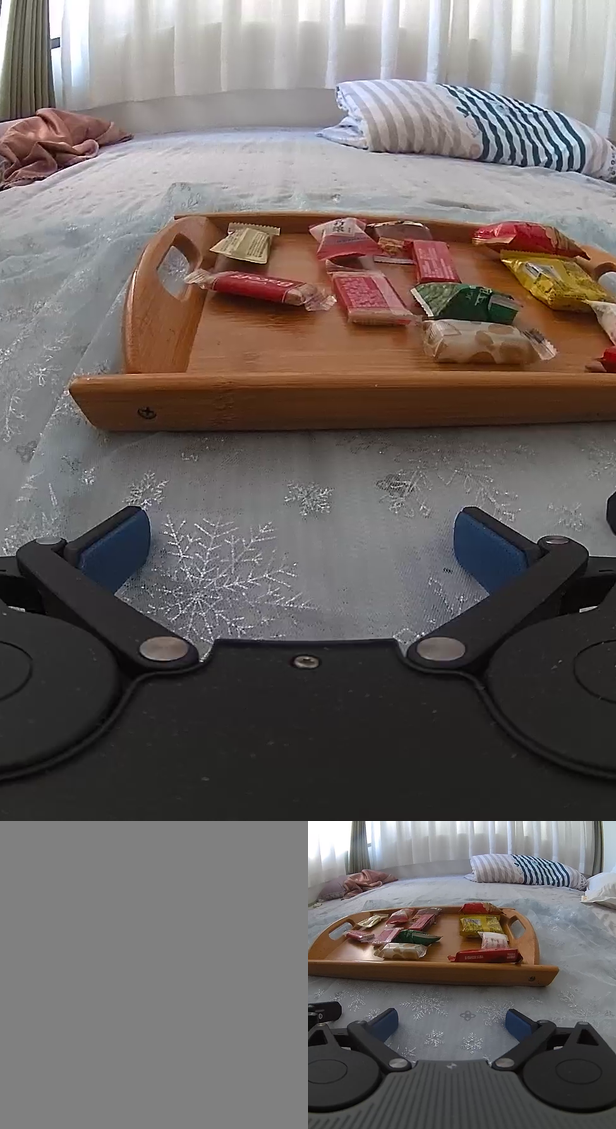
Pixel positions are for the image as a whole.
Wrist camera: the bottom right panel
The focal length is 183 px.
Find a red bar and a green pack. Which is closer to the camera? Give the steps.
Red bar: at (486, 956), depth ≈ 19.3 cm
Green pack: at (415, 937), depth ≈ 25.0 cm
Compare the depths: 19.3 < 25.0
Closer to the camera: red bar
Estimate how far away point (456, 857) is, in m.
1.426
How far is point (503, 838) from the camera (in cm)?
126.4
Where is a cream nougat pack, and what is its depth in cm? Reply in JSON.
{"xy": [403, 951], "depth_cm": 23.0}
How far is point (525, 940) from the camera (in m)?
0.232
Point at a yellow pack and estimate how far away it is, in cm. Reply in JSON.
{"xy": [480, 926], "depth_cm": 29.5}
